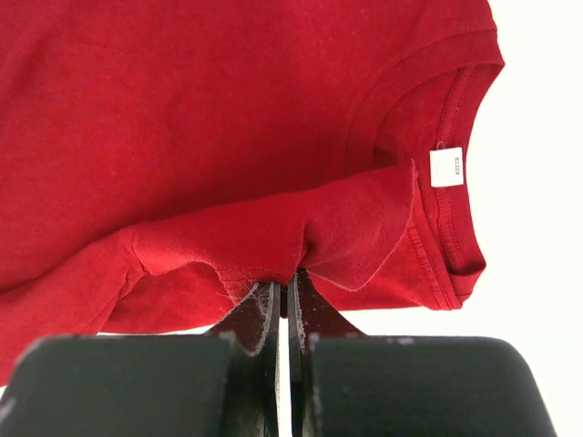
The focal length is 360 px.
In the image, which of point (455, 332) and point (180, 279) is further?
point (455, 332)

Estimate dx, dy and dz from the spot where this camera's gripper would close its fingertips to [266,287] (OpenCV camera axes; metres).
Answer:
(-0.005, 0.000, -0.038)

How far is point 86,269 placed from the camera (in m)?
0.263

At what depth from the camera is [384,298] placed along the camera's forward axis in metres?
0.284

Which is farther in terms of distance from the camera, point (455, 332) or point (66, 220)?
point (455, 332)

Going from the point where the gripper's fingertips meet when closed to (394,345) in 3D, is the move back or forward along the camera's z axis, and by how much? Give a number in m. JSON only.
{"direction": "back", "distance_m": 0.116}

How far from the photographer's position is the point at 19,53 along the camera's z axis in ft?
0.750

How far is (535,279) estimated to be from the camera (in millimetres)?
286

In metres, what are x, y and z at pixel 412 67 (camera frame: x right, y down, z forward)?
(0.080, -0.099, 0.231)

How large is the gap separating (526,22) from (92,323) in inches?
14.64

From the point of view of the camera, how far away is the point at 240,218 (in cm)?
16.5

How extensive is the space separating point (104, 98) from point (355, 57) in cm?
17.2

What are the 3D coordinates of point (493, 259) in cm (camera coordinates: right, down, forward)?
(16.1, 3.1, 28.0)

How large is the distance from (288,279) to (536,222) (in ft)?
0.797

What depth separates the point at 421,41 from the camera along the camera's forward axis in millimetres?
225

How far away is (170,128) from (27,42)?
0.333 ft

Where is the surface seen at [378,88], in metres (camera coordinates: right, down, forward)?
(0.059, -0.087, 0.236)

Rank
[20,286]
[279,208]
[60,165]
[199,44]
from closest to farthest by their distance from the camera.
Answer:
[279,208] < [199,44] < [60,165] < [20,286]

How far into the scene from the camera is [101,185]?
260 mm

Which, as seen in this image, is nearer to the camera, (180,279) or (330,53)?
(330,53)

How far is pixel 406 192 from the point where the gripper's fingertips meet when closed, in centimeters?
7.5

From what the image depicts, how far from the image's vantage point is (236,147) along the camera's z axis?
25.1 centimetres

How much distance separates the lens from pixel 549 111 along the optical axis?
0.798ft

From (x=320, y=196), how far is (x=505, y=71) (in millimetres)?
174

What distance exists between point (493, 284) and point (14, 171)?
37.8 cm

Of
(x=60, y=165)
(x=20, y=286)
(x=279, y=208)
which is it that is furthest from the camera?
(x=20, y=286)

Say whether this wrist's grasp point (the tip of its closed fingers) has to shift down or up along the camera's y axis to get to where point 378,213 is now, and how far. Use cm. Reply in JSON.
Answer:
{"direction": "up", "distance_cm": 2.3}
